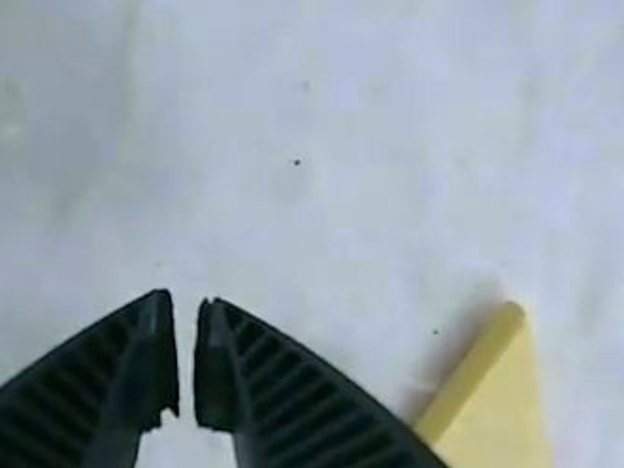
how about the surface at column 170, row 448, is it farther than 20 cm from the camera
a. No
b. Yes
a.
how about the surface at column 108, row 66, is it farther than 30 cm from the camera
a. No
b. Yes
a.
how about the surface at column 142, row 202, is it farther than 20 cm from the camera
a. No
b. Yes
a.
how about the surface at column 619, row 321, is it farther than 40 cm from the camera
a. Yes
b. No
b.
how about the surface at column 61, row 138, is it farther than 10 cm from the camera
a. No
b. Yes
b.
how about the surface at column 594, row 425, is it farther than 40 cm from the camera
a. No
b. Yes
a.
